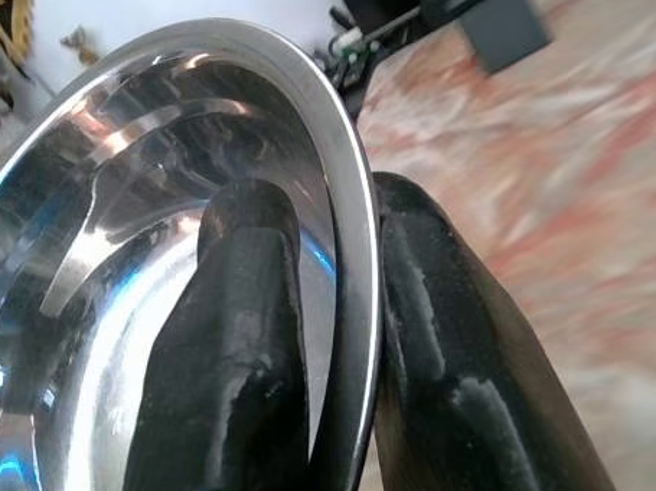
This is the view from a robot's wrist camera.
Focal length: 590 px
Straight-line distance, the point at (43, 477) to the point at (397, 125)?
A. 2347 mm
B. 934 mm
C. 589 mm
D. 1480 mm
C. 589 mm
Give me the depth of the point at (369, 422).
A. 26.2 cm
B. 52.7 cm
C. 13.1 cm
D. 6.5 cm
D. 6.5 cm
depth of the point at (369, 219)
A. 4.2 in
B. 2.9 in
B. 2.9 in
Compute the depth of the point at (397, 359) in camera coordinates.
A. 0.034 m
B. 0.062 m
B. 0.062 m
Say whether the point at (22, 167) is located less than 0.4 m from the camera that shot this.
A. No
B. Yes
B. Yes
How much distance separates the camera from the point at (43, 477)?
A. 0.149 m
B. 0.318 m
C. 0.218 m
A. 0.149 m
